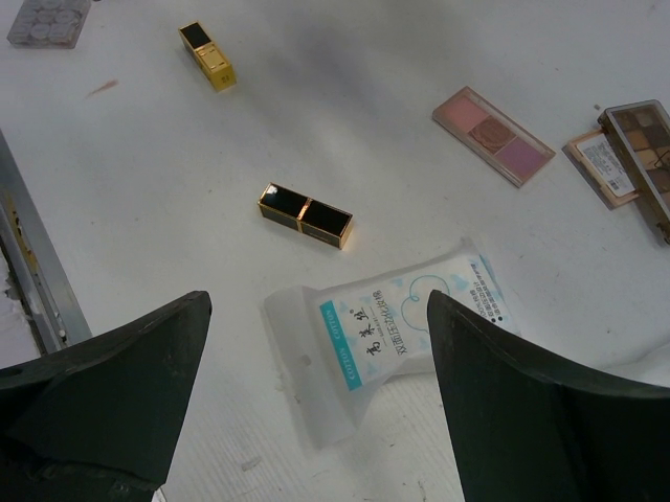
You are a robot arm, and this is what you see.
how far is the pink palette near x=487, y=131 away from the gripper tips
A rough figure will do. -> 29 cm
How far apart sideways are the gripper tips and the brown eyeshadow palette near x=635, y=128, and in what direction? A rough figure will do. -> 26 cm to the right
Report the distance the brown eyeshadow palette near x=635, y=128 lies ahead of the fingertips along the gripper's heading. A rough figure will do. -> 23 cm
